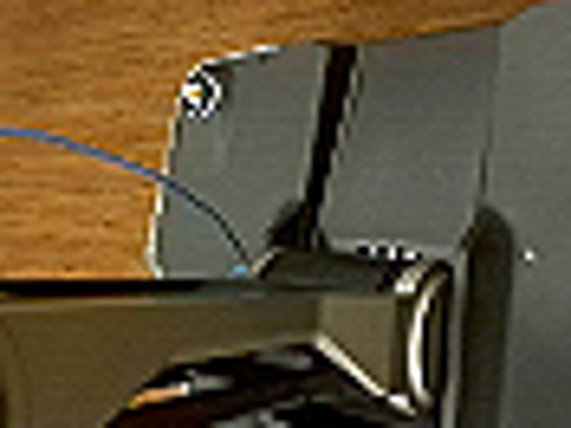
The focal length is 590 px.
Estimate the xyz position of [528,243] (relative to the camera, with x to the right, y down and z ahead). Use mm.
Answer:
(197, 24, 454)

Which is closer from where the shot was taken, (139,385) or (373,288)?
(139,385)

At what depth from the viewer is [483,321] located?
45.3 centimetres

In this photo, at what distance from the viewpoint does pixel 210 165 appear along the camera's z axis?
71.3 cm

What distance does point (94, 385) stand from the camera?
0.245m

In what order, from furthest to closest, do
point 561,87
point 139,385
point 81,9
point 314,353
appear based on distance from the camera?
point 81,9 → point 561,87 → point 314,353 → point 139,385

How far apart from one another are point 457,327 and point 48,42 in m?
1.094

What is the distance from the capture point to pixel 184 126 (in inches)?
29.74

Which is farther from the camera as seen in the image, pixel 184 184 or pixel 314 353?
pixel 184 184

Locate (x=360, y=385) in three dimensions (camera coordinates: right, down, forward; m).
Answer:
(0.052, 0.120, 0.401)

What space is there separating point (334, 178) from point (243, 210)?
0.109m

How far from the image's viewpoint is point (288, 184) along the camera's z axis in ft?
2.064

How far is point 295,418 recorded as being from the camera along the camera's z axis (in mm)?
553

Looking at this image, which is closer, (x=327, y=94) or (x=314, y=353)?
(x=314, y=353)

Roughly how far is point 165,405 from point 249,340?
0.055m

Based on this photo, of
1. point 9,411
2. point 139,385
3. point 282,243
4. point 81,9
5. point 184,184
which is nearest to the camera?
point 9,411

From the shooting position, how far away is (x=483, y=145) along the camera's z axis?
0.534m

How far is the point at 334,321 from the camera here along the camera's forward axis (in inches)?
14.83

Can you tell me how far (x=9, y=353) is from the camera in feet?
0.674

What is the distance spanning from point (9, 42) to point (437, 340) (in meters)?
1.221

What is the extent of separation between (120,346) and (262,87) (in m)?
0.479

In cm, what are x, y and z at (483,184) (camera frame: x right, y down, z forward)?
(17.1, -2.5, 49.0)

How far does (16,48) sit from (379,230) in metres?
1.044
